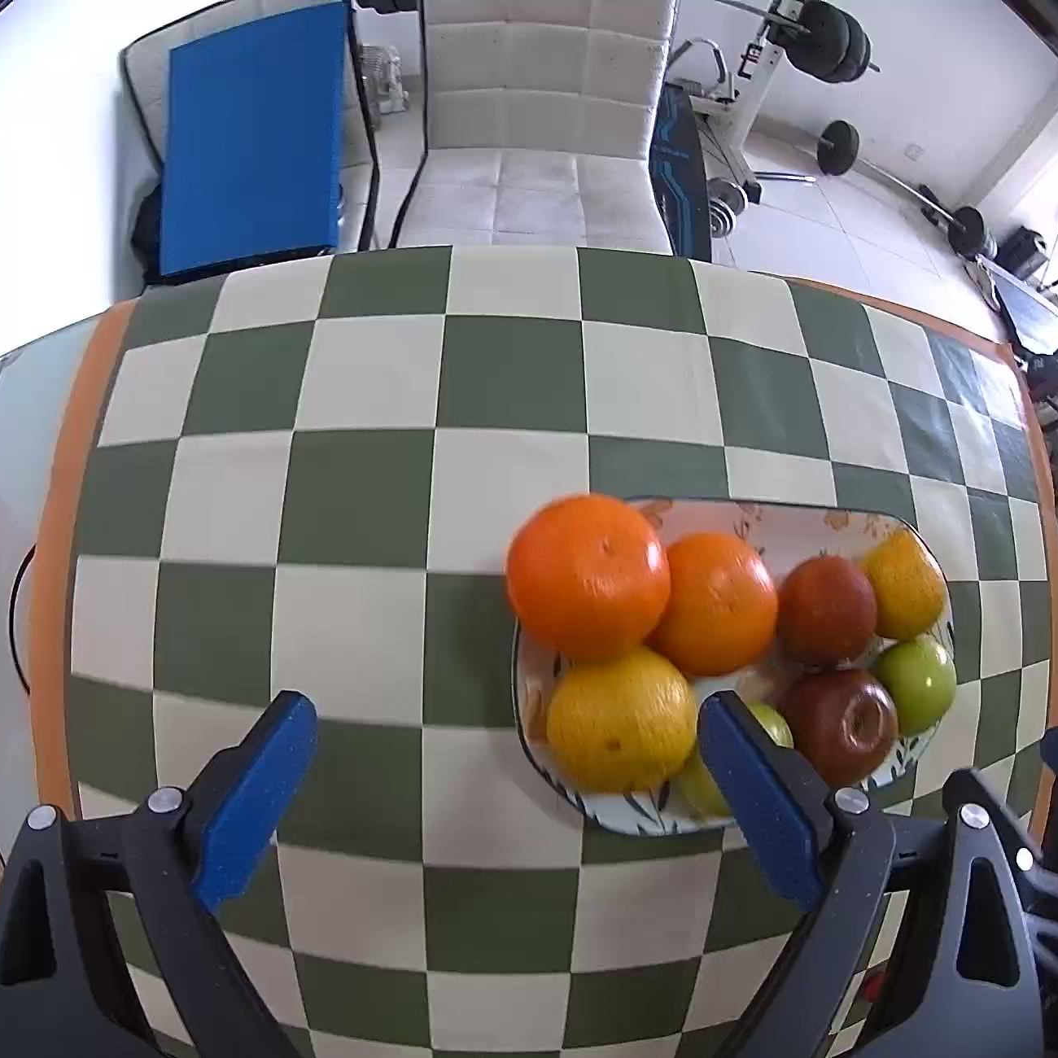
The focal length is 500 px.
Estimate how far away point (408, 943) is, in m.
0.203
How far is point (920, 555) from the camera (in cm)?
18.9
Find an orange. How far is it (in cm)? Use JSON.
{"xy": [588, 582], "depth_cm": 16.6}
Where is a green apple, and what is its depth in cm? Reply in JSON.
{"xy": [917, 674], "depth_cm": 18.3}
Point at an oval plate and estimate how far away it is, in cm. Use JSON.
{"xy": [786, 534], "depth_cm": 22.8}
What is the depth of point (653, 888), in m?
0.212
